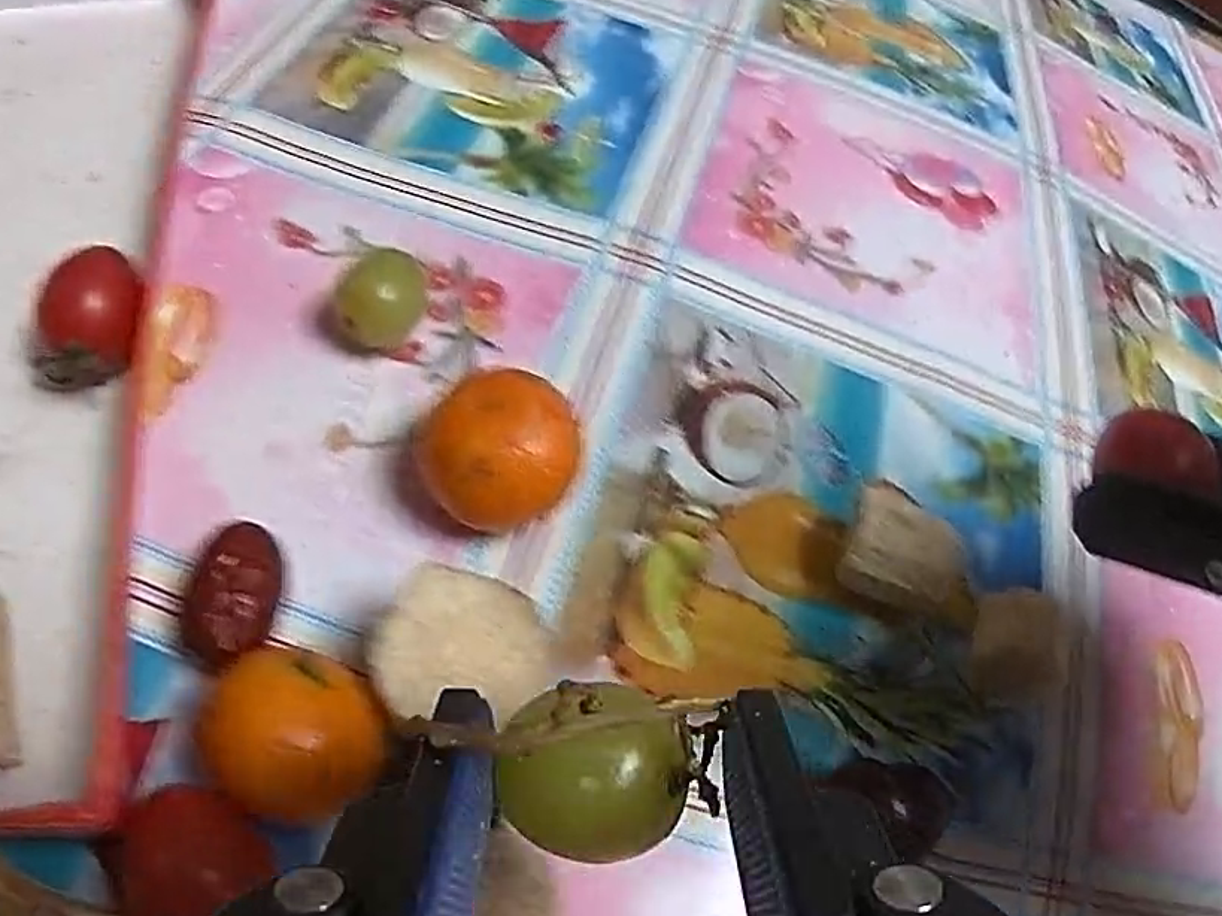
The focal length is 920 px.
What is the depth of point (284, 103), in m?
0.27
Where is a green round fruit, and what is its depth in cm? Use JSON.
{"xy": [590, 789], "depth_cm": 10.6}
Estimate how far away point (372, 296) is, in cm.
21.2
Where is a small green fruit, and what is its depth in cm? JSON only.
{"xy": [381, 297], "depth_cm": 21.3}
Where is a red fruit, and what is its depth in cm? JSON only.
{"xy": [187, 857], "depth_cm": 13.4}
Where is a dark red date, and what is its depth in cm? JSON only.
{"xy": [239, 595], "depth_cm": 17.0}
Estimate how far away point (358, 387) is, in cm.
21.9
